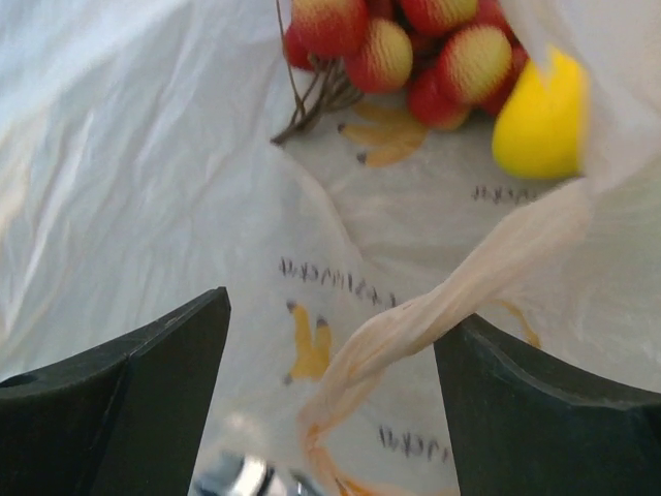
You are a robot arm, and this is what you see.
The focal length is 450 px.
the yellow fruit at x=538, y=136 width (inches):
1.5
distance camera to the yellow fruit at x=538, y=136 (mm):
214
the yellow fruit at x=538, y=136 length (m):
0.062
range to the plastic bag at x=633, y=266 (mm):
217
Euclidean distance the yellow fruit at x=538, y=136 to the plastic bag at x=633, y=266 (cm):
7.9
